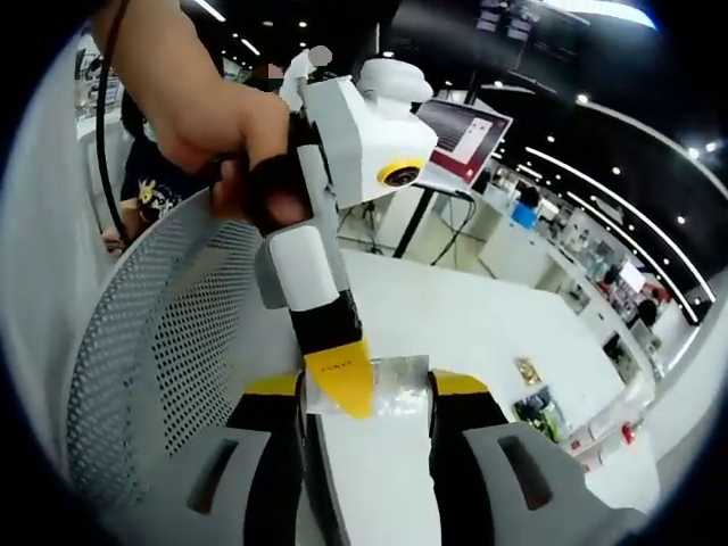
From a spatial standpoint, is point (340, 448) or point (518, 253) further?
point (518, 253)

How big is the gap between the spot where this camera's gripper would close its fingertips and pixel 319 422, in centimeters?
12.9

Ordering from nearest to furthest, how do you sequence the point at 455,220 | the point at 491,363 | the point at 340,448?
the point at 340,448 → the point at 491,363 → the point at 455,220

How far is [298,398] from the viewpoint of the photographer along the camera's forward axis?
8.1cm

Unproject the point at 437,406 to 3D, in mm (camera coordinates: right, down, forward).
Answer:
(26, 50, 75)

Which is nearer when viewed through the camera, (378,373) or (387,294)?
(378,373)

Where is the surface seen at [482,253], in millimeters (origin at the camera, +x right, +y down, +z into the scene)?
(1559, -211, 2958)

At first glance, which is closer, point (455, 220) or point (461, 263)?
point (461, 263)

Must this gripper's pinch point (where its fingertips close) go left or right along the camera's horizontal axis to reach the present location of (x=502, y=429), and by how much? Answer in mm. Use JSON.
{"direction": "right", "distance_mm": 31}

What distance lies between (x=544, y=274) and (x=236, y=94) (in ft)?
10.520

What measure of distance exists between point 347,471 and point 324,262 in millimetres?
201

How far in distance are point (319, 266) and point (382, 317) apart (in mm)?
280

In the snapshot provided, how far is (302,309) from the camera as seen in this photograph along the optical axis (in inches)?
3.54

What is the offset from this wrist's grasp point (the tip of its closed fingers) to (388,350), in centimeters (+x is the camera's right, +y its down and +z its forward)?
(1.8, 5.3, 17.8)

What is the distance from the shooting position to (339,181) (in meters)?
0.121

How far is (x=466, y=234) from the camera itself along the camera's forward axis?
370.5 cm

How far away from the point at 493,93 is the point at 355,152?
4.926m

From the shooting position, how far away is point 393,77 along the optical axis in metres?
0.090

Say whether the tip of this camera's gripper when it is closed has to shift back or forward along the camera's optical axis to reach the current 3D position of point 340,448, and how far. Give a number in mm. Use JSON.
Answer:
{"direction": "forward", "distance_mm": 52}

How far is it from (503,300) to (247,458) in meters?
0.656

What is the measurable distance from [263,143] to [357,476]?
258 millimetres

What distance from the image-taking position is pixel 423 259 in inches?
93.82

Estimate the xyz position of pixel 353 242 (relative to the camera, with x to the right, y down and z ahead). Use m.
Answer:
(-0.113, -0.225, 2.079)

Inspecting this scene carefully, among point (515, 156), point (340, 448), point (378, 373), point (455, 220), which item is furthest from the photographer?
point (515, 156)

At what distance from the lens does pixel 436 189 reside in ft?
1.597

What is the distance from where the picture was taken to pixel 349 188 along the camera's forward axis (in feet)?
0.425

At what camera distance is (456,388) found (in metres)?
0.085
